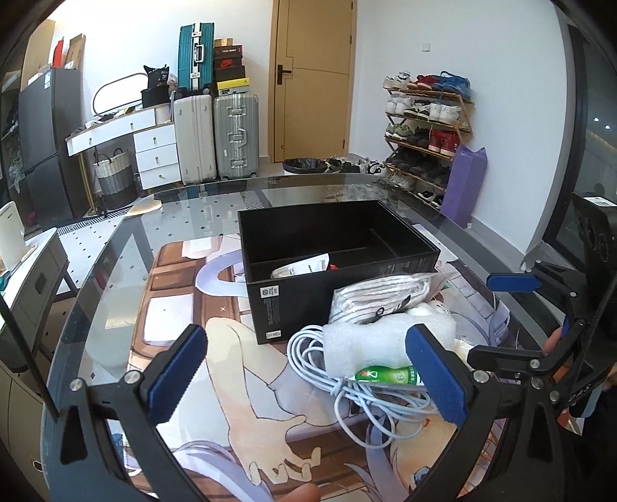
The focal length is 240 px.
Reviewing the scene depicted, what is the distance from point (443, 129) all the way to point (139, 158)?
87.21 inches

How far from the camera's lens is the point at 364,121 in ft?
7.203

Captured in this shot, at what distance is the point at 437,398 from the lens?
0.071 metres

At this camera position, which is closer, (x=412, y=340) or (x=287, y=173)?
(x=412, y=340)

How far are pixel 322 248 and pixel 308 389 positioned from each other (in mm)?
180

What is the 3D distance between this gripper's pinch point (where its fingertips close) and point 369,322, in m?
0.052

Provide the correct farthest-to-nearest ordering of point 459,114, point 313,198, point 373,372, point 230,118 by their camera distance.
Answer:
point 230,118
point 459,114
point 313,198
point 373,372

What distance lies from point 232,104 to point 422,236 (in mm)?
1779

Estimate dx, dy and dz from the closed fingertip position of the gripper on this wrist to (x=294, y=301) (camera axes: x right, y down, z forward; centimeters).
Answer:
(-1.0, -0.1, 4.6)

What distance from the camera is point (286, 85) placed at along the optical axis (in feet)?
6.232

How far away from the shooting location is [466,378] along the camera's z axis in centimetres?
6.3

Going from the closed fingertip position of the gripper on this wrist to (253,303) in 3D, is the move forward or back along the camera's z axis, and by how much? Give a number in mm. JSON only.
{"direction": "forward", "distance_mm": 34}

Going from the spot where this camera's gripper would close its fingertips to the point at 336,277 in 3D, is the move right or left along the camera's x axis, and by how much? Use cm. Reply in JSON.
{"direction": "right", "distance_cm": 2.1}

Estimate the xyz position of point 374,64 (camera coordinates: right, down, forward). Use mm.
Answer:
(673, -1926, 1723)

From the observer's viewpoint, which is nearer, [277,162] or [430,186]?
[430,186]

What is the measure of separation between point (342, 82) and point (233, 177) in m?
1.615

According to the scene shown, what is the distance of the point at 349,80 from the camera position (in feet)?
6.759

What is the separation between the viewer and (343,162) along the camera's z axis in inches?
86.43

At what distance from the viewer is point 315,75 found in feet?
6.286

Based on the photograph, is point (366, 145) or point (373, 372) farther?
point (366, 145)

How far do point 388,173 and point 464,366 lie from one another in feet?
6.775

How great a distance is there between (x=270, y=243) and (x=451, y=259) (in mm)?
274

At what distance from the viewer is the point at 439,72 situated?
116.3cm

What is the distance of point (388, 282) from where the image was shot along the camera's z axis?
184mm

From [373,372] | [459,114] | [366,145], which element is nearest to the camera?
[373,372]

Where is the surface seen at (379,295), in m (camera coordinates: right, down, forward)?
(0.053, 0.029, 0.170)

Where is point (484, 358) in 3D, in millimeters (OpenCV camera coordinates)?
(114, 66, 111)
